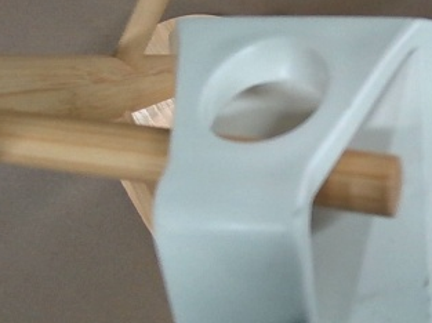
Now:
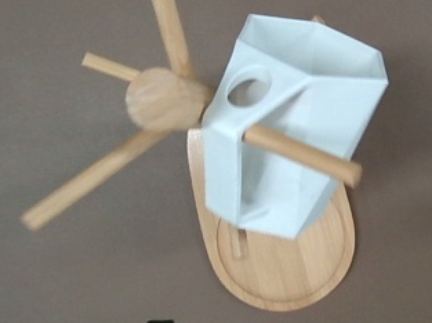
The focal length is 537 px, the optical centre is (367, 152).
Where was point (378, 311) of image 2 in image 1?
hidden
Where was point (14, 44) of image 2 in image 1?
out of view
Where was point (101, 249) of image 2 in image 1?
[40, 314]
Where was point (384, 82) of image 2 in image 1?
moved
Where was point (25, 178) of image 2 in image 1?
out of view
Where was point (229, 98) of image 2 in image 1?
moved
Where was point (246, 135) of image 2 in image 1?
moved
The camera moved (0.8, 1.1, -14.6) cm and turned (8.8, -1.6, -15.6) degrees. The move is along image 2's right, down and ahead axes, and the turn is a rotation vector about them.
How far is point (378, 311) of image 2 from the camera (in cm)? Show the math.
Same point in image 1: hidden, so can't triangulate
Estimated depth: about 51.8 cm
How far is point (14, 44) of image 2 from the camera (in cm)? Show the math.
Same point in image 1: out of view, so can't triangulate
Estimated depth: about 47.5 cm
